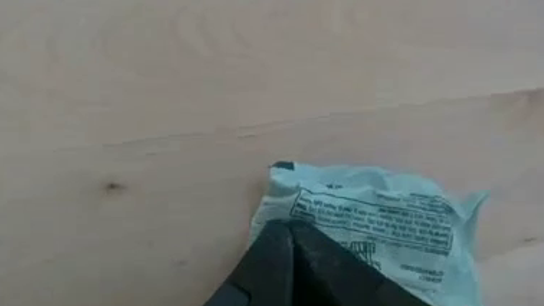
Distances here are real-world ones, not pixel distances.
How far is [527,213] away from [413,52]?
0.06 m

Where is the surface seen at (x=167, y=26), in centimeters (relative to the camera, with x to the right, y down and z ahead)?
(-2.8, -3.4, 12.4)

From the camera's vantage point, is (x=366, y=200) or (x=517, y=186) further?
(x=517, y=186)

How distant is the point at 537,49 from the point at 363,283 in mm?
134

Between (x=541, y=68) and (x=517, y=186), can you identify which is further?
(x=541, y=68)

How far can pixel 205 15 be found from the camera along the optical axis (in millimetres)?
129

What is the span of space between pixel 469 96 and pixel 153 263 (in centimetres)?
10.8

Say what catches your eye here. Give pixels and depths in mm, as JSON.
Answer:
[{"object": "sachet", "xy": [389, 229], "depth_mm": 118}]

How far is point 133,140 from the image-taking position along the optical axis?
110 mm

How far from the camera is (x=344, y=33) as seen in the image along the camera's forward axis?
14.3 centimetres

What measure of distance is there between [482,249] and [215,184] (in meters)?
0.07

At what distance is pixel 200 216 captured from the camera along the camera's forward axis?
0.11 meters

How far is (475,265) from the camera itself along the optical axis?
0.414 ft

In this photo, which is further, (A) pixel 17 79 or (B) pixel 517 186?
(B) pixel 517 186

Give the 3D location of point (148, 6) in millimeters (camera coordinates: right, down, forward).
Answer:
(-34, -40, 124)

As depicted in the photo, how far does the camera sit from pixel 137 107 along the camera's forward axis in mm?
113

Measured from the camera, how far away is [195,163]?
0.369ft

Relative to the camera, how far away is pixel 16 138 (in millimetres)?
101
